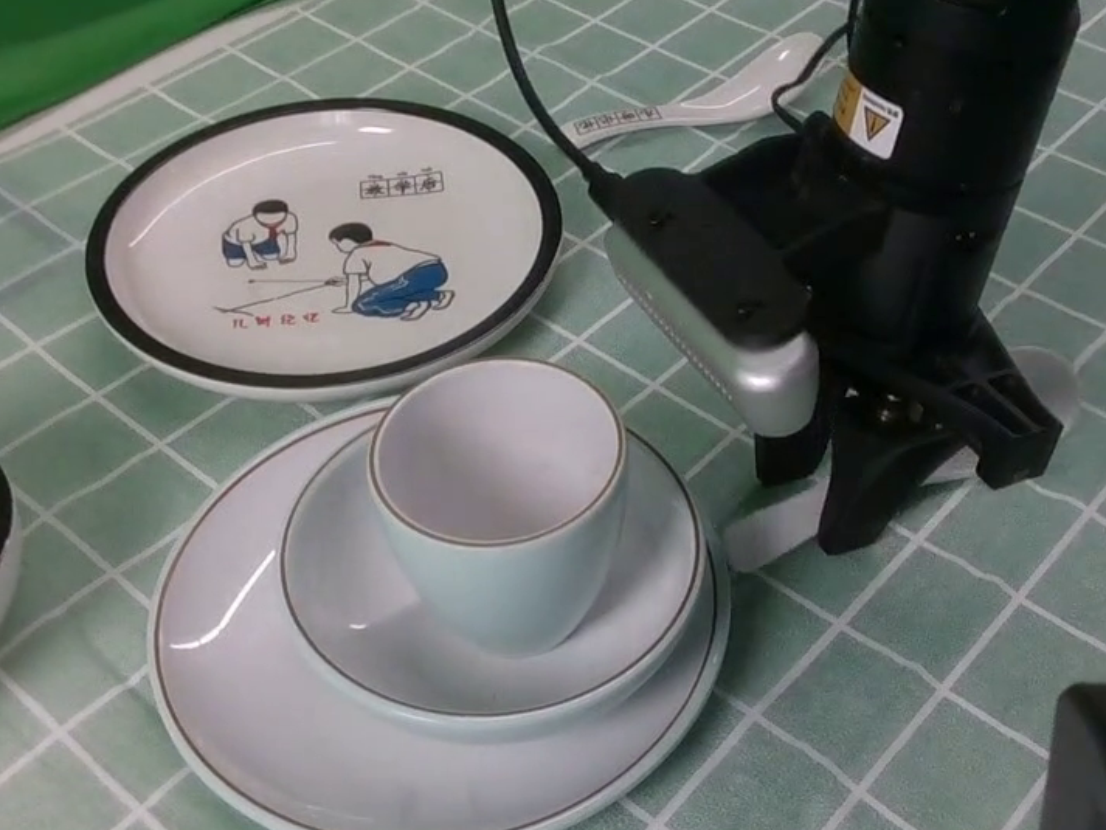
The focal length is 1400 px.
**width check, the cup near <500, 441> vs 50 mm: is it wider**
Yes.

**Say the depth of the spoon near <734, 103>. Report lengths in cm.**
Approx. 66.2 cm.

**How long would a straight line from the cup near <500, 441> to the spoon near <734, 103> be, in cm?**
Approx. 30.5 cm.

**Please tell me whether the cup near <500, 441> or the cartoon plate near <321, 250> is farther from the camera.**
The cartoon plate.

